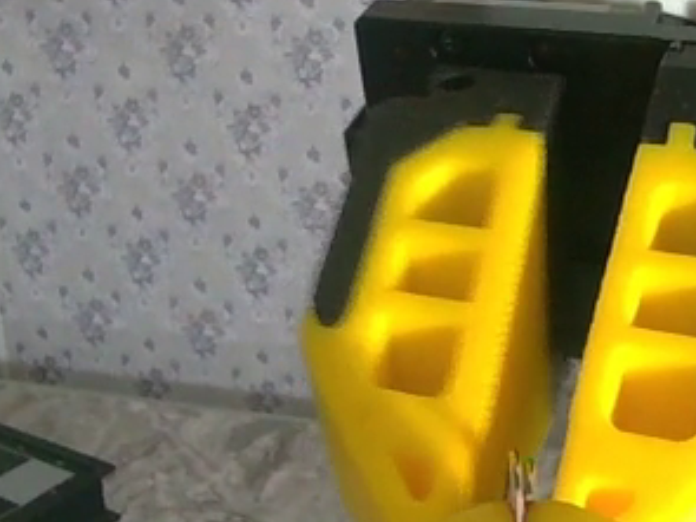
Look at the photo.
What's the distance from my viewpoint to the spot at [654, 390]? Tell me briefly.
Looking through the camera, the spot at [654, 390] is about 10.5cm away.
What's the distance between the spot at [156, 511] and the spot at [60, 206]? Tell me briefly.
The segment joining the spot at [156, 511] and the spot at [60, 206] has a length of 34.8cm.
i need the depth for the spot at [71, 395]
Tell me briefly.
The spot at [71, 395] appears at a camera distance of 86.0cm.
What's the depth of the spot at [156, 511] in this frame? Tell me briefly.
Along the camera's viewing axis, the spot at [156, 511] is 68.4cm out.
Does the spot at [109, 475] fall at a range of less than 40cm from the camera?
nope
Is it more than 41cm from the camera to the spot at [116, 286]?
yep
